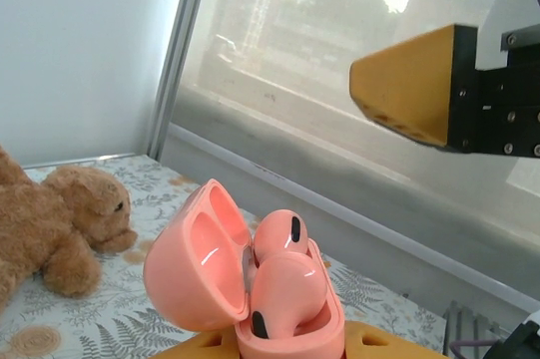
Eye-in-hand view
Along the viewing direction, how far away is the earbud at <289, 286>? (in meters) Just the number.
0.074
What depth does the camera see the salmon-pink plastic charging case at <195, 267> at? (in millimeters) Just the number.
69
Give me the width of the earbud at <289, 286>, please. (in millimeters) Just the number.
15
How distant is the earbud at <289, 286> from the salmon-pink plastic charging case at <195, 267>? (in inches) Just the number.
0.7
